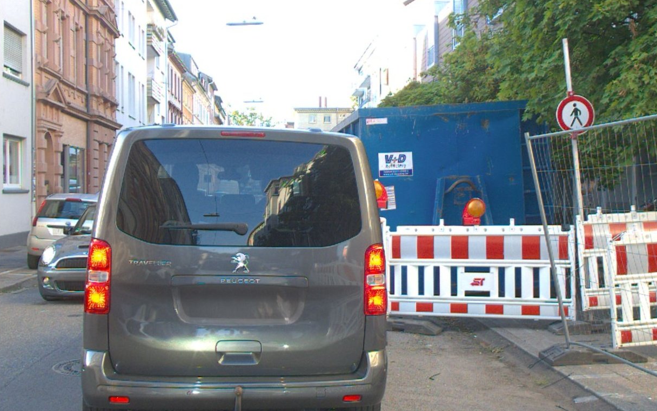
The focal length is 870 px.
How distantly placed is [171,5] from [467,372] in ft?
163

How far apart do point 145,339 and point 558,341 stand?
5223mm

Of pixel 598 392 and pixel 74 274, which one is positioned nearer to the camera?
pixel 598 392

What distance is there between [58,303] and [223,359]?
7898 mm

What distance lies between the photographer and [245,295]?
4.99 meters

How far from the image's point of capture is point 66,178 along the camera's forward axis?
2965 cm

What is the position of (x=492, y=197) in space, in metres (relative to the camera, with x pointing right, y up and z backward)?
(2.15, 0.11, -11.47)

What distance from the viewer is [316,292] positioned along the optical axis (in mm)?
5070

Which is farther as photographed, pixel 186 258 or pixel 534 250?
pixel 534 250

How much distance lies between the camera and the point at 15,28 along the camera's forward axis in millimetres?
23568

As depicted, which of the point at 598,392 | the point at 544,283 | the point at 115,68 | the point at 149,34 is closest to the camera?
the point at 598,392

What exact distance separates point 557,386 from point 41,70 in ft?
71.4

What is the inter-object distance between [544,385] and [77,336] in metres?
4.84

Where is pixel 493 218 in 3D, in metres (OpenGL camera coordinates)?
(2.14, -0.16, -11.35)

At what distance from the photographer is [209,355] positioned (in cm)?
493

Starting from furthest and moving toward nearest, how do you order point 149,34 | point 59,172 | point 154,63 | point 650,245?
point 154,63 → point 149,34 → point 59,172 → point 650,245

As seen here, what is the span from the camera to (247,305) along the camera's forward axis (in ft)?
16.2

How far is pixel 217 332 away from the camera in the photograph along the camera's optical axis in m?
4.95

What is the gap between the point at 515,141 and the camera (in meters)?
11.5

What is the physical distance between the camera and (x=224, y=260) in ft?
16.2

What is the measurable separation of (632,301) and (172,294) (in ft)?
16.8

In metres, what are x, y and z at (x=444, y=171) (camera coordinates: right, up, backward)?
(1.51, 0.42, -11.40)

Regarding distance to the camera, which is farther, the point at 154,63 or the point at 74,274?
the point at 154,63
